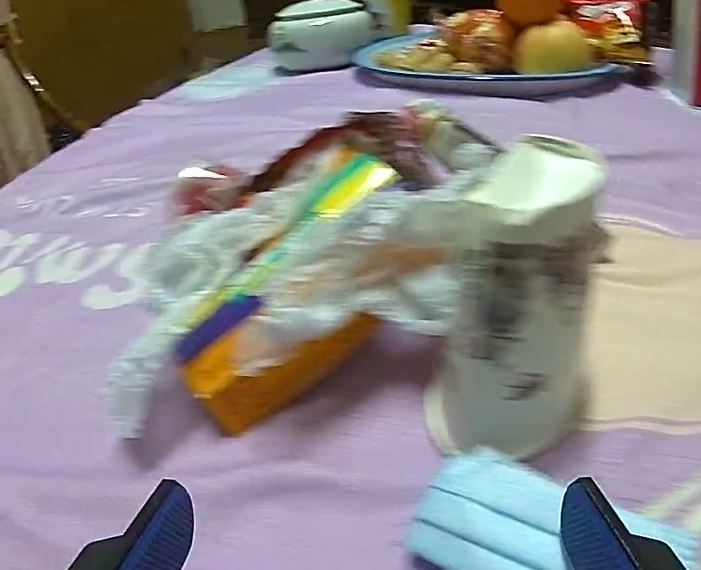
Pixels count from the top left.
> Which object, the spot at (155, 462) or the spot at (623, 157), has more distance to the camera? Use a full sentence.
Between the spot at (155, 462) and the spot at (623, 157), the object deeper in the scene is the spot at (623, 157).
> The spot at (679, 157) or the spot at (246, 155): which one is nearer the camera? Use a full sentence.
Between the spot at (679, 157) and the spot at (246, 155), the one closer to the camera is the spot at (679, 157).
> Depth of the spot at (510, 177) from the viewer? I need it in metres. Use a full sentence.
From the viewpoint of this photo, the spot at (510, 177) is 0.142 metres away.
